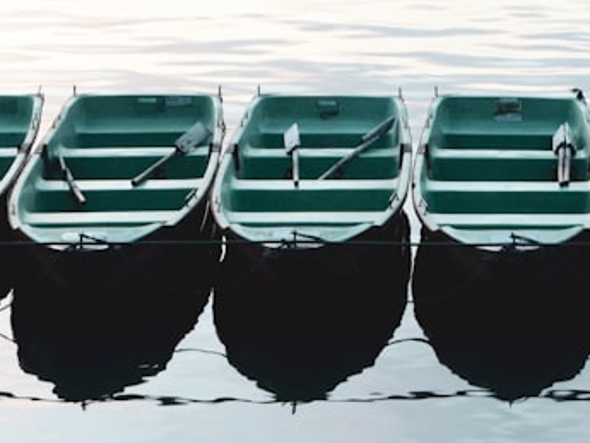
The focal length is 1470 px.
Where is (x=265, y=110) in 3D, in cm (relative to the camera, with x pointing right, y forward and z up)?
(-54, 2772, 209)

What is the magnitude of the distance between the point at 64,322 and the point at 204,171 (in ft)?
13.2

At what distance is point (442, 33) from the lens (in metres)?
40.6

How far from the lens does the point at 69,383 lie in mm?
22789

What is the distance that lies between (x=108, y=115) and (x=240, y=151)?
3703 millimetres

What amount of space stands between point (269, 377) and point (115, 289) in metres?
2.75

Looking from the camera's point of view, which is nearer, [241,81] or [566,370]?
[566,370]

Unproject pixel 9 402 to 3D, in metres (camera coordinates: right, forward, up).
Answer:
(-4.27, 22.38, -2.71)

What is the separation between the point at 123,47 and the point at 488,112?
15074mm

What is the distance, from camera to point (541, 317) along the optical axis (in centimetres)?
2334

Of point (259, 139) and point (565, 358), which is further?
point (259, 139)

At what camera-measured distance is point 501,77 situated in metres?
36.4

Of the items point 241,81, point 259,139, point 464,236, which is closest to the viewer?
point 464,236

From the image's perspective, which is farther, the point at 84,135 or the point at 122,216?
the point at 84,135

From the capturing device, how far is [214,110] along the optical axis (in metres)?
27.8

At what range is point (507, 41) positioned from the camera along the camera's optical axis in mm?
39523

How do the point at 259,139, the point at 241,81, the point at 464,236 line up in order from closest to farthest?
the point at 464,236 < the point at 259,139 < the point at 241,81

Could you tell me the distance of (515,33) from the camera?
132 ft

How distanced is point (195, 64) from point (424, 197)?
14.9 metres

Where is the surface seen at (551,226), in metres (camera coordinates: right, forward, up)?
(4.04, 23.06, -0.08)

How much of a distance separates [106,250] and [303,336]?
346 cm

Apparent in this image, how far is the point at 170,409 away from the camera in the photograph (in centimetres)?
2212

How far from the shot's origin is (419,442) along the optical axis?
2108 cm
